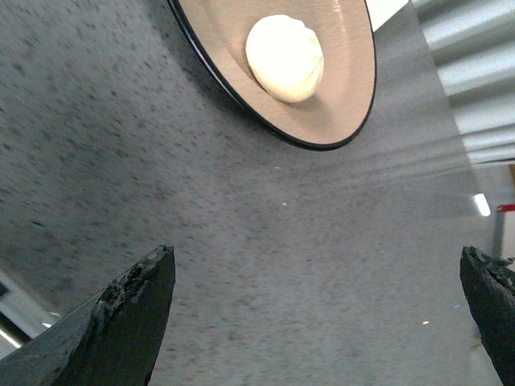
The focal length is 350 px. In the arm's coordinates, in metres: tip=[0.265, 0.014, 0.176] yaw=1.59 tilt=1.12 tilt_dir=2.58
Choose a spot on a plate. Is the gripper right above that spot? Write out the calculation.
Plate: pixel (218, 0)
Spot straight below the gripper: (118, 271)
Gap right in the image ≈ 0.024 m
Gap up in the image ≈ 0.176 m
Image right, in the arm's axes = (cos(yaw), sin(yaw)) = (cos(1.59), sin(1.59)) = (-0.019, 1.000)
Image up, in the arm's axes = (-sin(yaw), cos(yaw)) = (-1.000, -0.019)
Move = gap right × image right + gap up × image up = 0.024 × (-0.019, 1.000) + 0.176 × (-1.000, -0.019) = (-0.176, 0.021) m
New position = tip + move = (0.265, 0.014) + (-0.176, 0.021) = (0.089, 0.035) m
Length of the move = √((-0.176)² + 0.021²) = 0.177 m
Lined up (within 0.02 m)? 0.177 ≥ 0.02, so no
